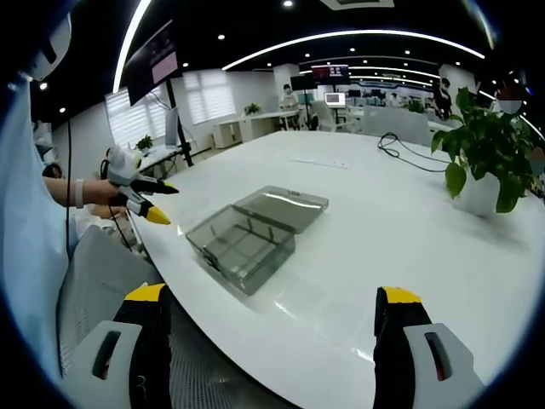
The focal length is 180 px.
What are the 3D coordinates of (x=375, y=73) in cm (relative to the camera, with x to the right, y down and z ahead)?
(343.0, -453.7, 405.3)

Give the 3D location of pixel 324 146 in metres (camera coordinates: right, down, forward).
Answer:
(0.247, -0.298, 0.803)

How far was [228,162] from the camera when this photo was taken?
31.15 inches

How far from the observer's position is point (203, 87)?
13.219 feet

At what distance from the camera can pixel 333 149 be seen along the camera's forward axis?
0.743 m

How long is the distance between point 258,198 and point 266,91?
21.266 feet

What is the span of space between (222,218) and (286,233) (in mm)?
139

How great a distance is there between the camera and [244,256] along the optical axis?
294 mm

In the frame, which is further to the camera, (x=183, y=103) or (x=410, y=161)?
(x=183, y=103)

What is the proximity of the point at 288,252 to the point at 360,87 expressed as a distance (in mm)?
6677

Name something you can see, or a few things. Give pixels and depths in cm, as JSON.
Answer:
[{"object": "box", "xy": [241, 243], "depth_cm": 32.3}]

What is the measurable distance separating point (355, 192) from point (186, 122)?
5001mm

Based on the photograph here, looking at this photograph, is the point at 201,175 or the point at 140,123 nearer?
the point at 201,175

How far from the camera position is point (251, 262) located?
28.0cm

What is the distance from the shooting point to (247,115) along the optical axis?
157.15 inches

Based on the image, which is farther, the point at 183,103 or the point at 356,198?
the point at 183,103

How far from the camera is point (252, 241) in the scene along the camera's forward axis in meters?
0.323

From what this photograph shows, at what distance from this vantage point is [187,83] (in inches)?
145.02
